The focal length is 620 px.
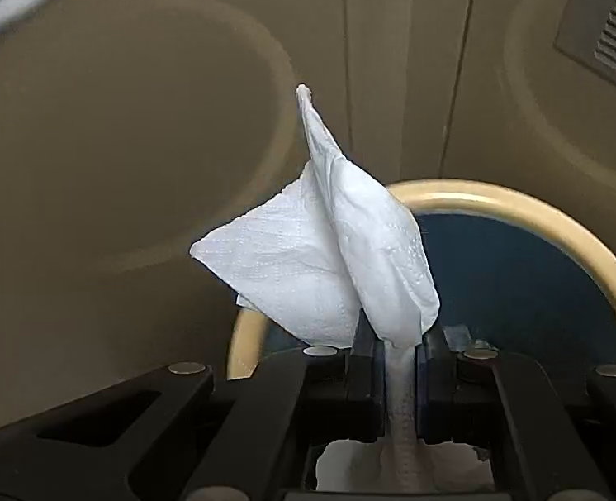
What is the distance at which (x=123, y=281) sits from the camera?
1.115 ft

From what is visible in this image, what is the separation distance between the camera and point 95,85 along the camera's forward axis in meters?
0.237

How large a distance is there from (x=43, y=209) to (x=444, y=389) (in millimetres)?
210

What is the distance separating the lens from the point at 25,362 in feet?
0.999

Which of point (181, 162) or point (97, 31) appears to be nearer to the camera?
point (97, 31)

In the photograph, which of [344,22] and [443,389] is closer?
[443,389]

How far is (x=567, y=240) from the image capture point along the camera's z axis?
41.9cm

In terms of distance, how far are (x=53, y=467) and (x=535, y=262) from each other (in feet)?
1.446

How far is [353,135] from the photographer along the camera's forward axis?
0.465 m

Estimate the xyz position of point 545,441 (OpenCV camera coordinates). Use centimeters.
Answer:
(3.0, 2.6, 7.4)

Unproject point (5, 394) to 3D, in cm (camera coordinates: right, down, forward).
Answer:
(-16.9, 8.2, 30.7)

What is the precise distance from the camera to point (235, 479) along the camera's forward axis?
0.070 m

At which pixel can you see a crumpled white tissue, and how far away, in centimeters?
(332, 251), 15.6 centimeters

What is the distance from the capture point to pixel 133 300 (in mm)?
362

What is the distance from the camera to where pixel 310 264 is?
0.158 meters

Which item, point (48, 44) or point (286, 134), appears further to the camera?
point (286, 134)

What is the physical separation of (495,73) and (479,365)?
34.3cm

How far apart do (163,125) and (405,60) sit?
0.236 metres
